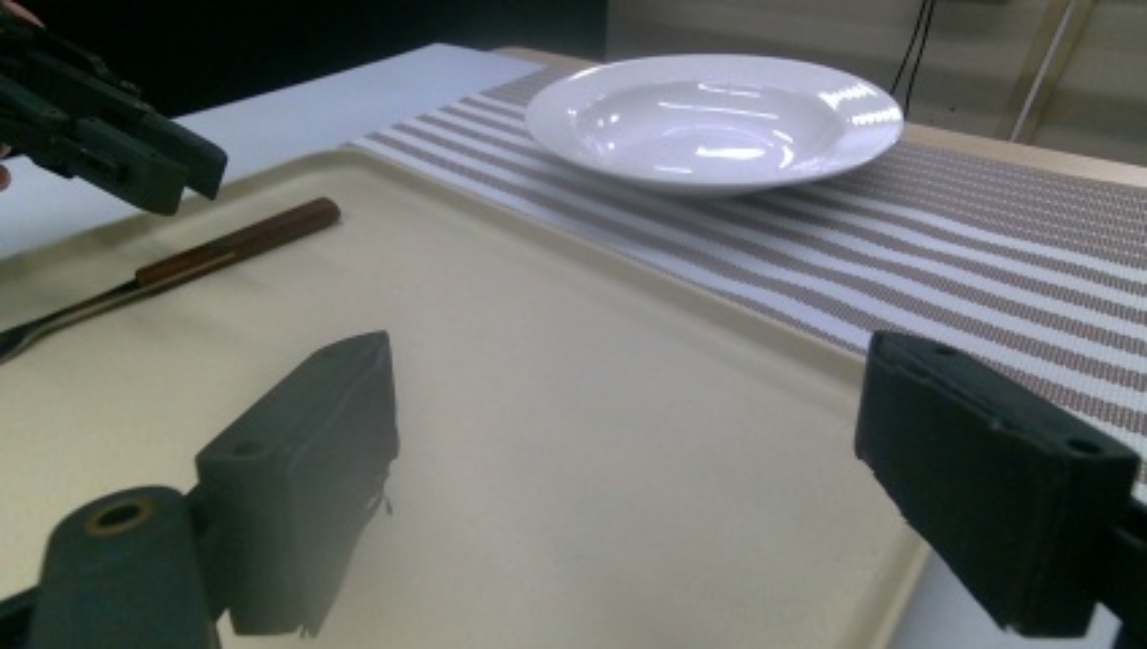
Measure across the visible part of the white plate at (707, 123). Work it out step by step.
True size ≈ 19.8 cm
Opposite edges: (528, 124), (902, 124)
Size in pixels = 902 - 528 = 374 px
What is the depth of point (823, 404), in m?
0.197
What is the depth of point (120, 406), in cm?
21.6
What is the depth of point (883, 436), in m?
0.089
